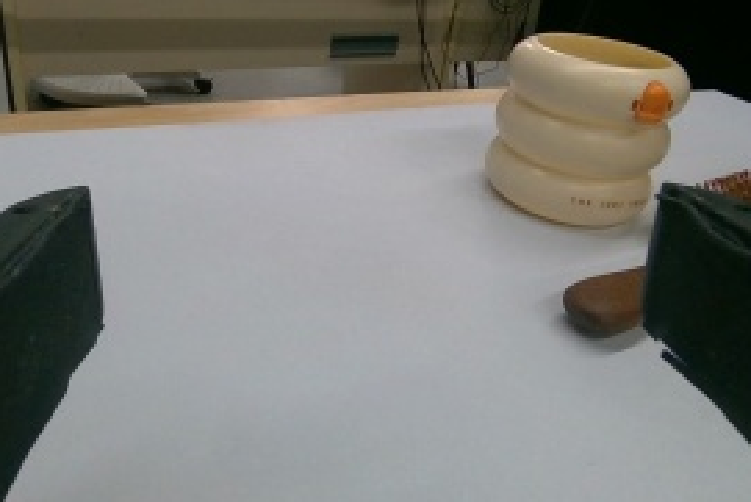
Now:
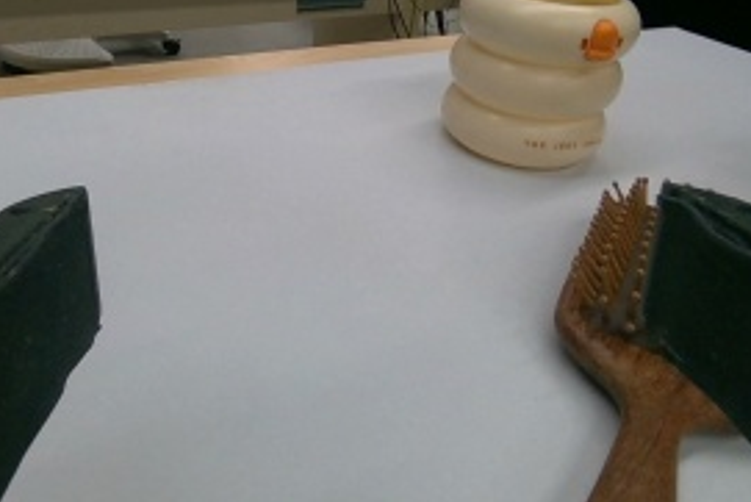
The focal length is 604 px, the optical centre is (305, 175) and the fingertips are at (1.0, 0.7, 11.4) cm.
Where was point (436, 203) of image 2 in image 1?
[481, 256]
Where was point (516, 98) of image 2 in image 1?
[563, 155]
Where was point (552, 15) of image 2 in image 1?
[603, 75]
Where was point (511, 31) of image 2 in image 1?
[560, 89]
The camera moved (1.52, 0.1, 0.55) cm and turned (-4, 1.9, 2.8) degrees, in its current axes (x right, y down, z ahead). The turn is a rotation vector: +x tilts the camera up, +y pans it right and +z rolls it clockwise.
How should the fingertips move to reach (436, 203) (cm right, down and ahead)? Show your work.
In image 1: (481, 256)
Lens distortion: small
With the camera's turn undone = (481, 256) rotated by (4, -1.9, -2.8) degrees = (461, 205)
Shift in x = 461 - 436 = 25 px
Pixels from centre = 461 - 305 = 156 px
Depth = (focal length * move right - pixels from centre * move ahead) / shift = (604 * 1.52 - 156 * 0.55) / 25 = (918.08 - 85.8) / 25 = 832.28 / 25 = 33.3 cm
Right of the camera = (x - centre x) * depth / focal length = (436 - 305) * 33.3 / 604 = 7.2 cm
Down from the camera = (y - centre y) * depth / focal length = (203 - 175) * 33.3 / 604 = 1.5 cm
Offset = (right, down, depth) - fingertips = (7.2, 1.5, 33.3) - (1.0, 0.7, 11.4) = (6.2, 0.8, 21.9) cm
Is that point where the fingertips would close? no
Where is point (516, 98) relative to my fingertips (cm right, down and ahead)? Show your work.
In image 1: (563, 155)
Lens distortion: small
With the camera's turn undone = (563, 155) rotated by (4, -1.9, -2.8) degrees = (539, 101)
Shift in x = 539 - 516 = 23 px
Pixels from centre = 539 - 305 = 234 px
Depth = (focal length * move right - pixels from centre * move ahead) / shift = (604 * 1.52 - 234 * 0.55) / 23 = (918.08 - 128.7) / 23 = 789.38 / 23 = 34.3 cm
Right of the camera = (x - centre x) * depth / focal length = (516 - 305) * 34.3 / 604 = 12.0 cm
Down from the camera = (y - centre y) * depth / focal length = (98 - 175) * 34.3 / 604 = -4.4 cm
Offset = (right, down, depth) - fingertips = (12.0, -4.4, 34.3) - (1.0, 0.7, 11.4) = (11.0, -5.1, 22.9) cm
Is that point where the fingertips would close? no
